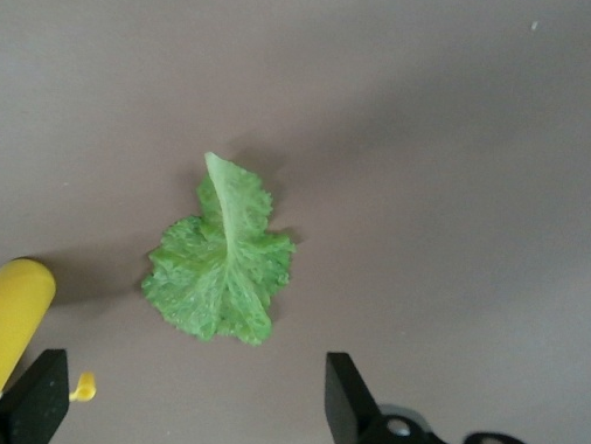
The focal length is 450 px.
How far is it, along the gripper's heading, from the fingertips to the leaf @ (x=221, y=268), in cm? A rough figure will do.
About 19 centimeters along the axis.

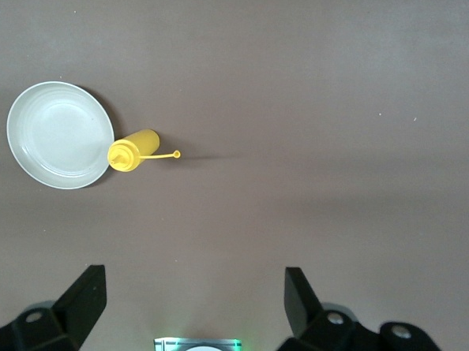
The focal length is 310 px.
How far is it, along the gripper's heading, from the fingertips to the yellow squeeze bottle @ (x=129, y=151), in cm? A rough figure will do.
About 28 centimeters along the axis.

